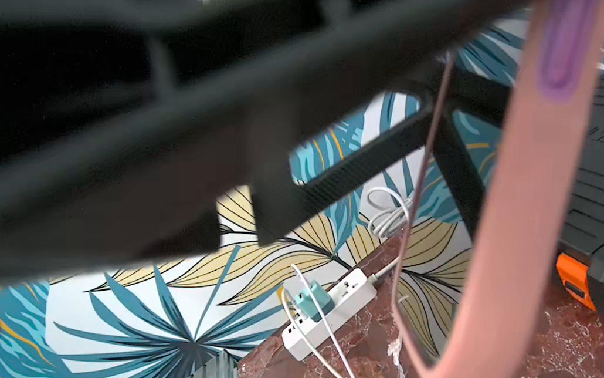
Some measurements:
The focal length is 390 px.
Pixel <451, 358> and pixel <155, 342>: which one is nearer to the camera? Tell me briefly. Between pixel <451, 358> and pixel <155, 342>, the one that comes first in depth is pixel <451, 358>.
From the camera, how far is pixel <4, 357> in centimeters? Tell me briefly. Seen from the camera, pixel <4, 357> lies at a depth of 70.7 cm.
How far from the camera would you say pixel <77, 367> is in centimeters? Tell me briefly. Looking through the camera, pixel <77, 367> is about 73.4 cm away.
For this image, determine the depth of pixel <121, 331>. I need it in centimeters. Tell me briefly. In this image, the depth of pixel <121, 331> is roughly 72.9 cm.
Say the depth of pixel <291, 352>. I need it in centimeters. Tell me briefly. From the lens, pixel <291, 352> is about 59.5 cm away.
